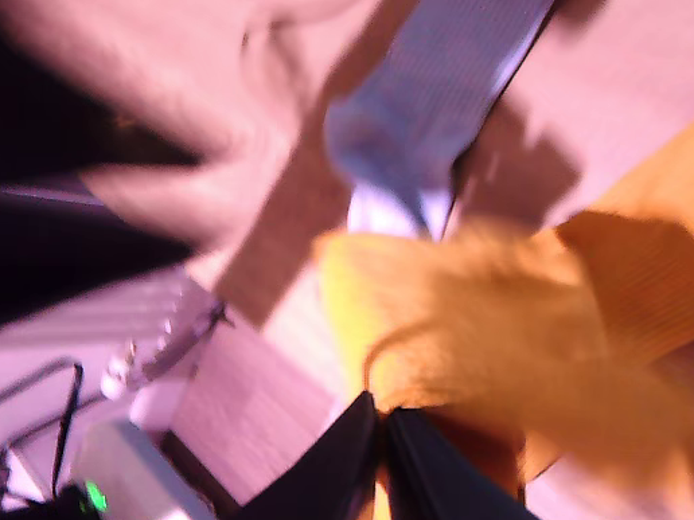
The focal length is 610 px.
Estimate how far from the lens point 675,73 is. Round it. roughly 25 cm
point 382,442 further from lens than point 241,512 yes
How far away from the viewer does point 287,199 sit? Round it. roughly 37 cm
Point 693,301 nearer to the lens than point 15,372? yes
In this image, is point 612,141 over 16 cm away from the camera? yes
